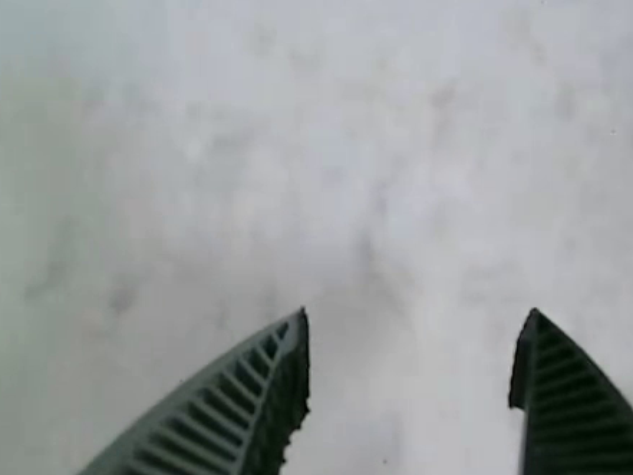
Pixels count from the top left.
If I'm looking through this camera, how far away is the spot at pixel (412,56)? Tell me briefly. About 15.7 cm from the camera.
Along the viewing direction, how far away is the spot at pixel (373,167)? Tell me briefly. The depth is 15.6 cm.
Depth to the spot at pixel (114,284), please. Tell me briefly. Roughly 16.3 cm.
